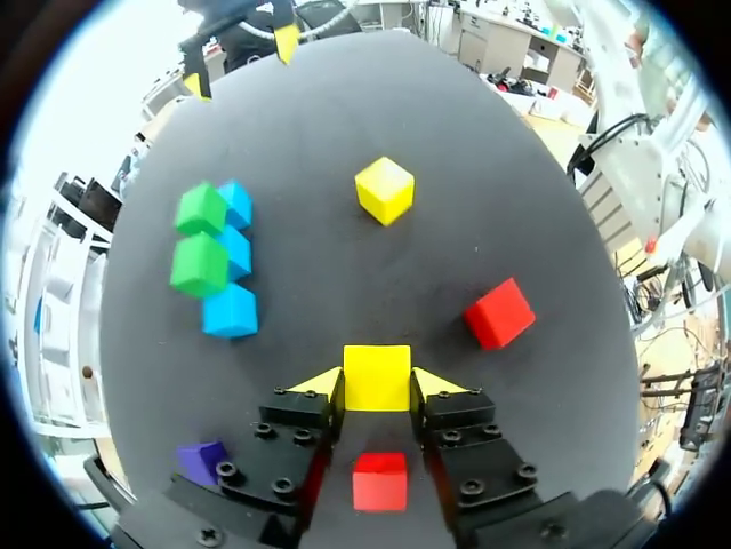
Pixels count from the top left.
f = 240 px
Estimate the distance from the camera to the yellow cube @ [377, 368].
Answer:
11.4 cm
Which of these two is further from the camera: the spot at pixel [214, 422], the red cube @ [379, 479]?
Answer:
the spot at pixel [214, 422]
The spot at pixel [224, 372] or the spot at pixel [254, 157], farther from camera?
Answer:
the spot at pixel [254, 157]
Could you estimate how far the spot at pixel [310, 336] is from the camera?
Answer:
15.6 cm
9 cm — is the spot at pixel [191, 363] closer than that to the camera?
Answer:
no
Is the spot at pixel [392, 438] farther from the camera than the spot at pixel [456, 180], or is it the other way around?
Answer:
the spot at pixel [456, 180]
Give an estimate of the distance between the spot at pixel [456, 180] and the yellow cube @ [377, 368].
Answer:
16.5 cm
